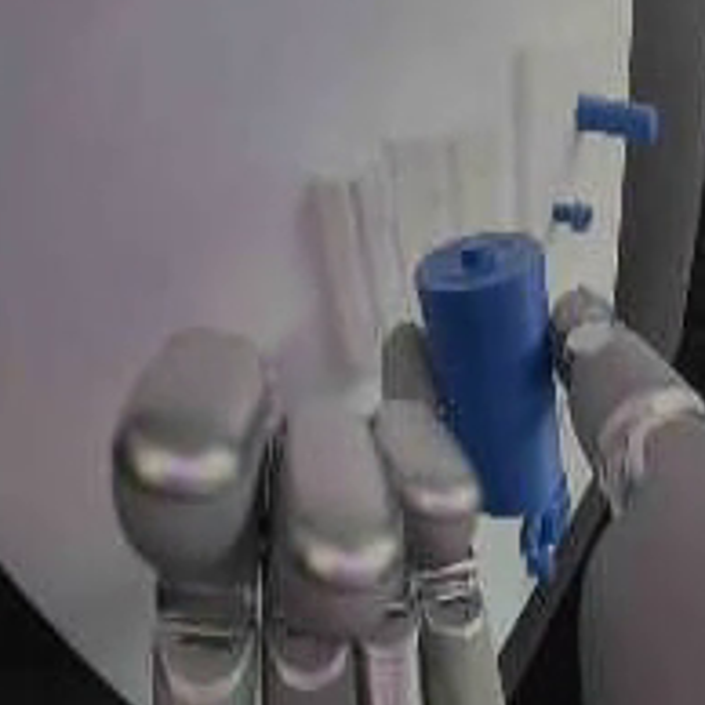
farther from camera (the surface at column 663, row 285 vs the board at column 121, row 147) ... the surface at column 663, row 285
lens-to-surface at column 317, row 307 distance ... 153 mm
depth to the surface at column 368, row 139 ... 152 mm
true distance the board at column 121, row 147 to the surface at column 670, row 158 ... 477 mm
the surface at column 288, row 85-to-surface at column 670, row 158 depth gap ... 273 mm
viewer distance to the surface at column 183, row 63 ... 110 mm
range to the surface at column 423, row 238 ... 178 mm
